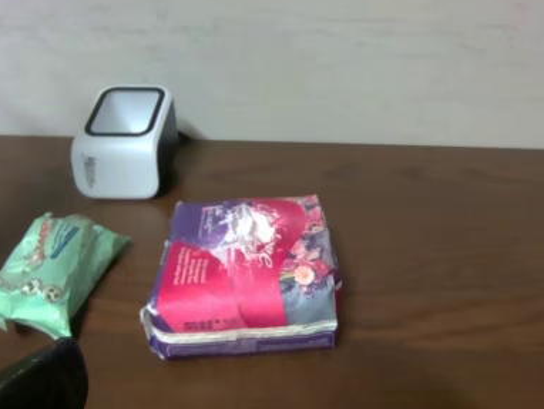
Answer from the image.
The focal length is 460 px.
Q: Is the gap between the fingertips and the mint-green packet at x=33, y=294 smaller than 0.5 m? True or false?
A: true
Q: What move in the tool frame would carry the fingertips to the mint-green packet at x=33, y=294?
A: 0.189 m to the left, 0.107 m down, 0.185 m forward
